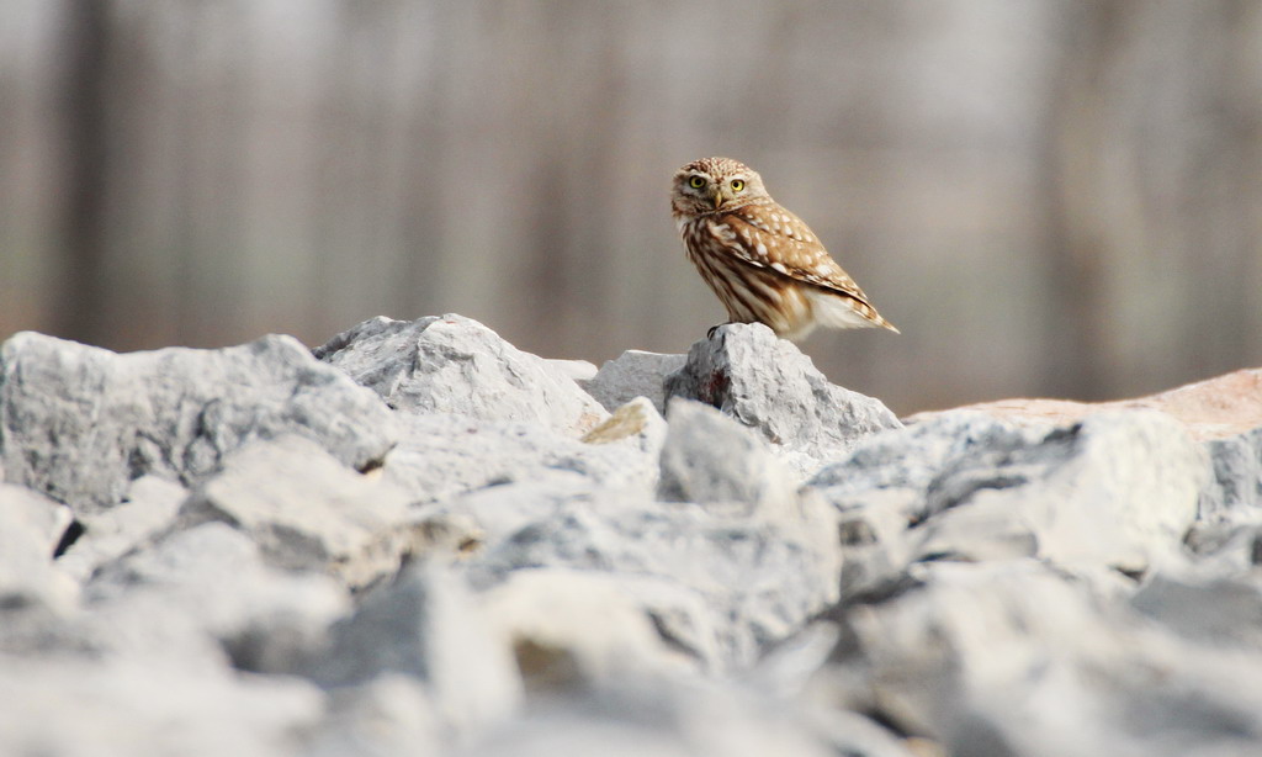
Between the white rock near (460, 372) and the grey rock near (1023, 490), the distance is 0.5 m.
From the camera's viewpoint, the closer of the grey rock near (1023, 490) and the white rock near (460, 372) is the grey rock.
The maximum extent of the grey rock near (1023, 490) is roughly 0.3 m.
